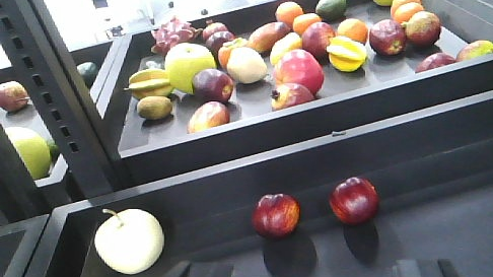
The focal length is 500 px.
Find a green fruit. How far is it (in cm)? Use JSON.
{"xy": [332, 5], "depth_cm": 137.6}
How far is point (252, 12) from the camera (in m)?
1.42
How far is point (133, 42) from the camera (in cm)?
136.5
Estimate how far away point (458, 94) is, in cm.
86.4
